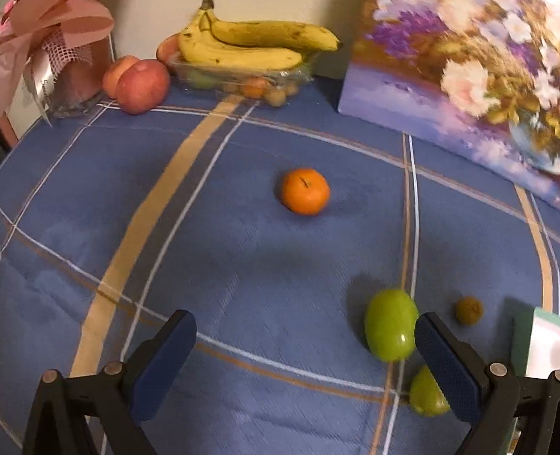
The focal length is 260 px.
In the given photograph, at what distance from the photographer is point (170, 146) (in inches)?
10.20

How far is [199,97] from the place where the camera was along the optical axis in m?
0.314

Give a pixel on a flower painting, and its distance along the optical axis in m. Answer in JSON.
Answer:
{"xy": [492, 53], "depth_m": 0.180}

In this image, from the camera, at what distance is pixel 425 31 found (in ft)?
0.655

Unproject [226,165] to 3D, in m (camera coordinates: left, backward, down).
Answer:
(0.052, -0.246, -0.059)

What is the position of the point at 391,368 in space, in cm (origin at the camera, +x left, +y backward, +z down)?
(-7.9, -15.9, 10.3)

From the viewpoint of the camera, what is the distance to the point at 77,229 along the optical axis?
203 mm

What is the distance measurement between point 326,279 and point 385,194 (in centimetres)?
10.8

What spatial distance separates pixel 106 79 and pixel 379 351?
1.534 ft

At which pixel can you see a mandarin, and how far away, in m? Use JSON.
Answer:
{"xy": [304, 191], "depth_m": 0.203}

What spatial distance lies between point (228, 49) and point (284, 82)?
86mm

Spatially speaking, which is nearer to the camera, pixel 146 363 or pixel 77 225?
pixel 146 363

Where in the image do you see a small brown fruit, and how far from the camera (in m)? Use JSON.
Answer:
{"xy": [468, 310], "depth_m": 0.164}

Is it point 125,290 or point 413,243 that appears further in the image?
point 413,243

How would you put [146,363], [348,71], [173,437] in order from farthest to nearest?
[348,71], [173,437], [146,363]

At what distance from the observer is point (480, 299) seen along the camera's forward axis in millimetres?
185

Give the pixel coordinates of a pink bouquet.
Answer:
(55,31)

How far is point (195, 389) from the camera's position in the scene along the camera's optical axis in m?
0.148

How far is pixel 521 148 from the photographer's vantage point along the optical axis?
0.239m

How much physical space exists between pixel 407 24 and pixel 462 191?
20.8cm

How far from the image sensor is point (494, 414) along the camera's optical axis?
1.46 inches
